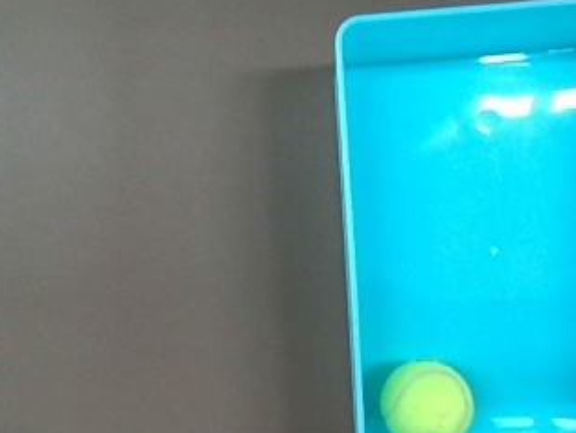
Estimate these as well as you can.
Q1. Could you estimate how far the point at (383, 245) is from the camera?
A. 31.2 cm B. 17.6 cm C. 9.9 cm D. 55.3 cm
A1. D

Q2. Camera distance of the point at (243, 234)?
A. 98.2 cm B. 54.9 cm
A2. B

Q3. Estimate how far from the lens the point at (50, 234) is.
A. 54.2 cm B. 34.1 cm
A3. A

